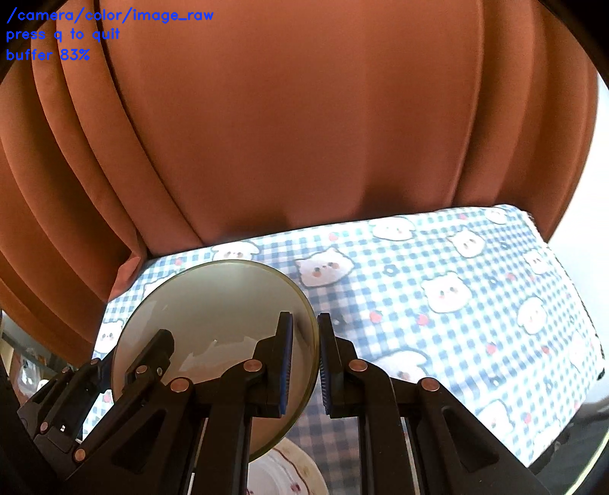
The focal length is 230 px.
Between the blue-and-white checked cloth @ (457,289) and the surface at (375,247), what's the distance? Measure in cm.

18.4

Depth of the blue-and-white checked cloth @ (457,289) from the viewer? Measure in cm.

36.2

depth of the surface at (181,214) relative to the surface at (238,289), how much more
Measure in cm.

25.9

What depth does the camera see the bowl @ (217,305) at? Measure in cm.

16.0

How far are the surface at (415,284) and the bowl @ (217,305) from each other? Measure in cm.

34.4

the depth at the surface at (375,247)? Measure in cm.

45.0

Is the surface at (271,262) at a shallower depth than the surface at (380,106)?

No

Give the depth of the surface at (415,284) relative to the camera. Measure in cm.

38.2

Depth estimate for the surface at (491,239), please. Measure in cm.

43.5

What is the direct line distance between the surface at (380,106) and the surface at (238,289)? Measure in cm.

35.2

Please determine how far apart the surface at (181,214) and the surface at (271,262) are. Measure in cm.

20.6

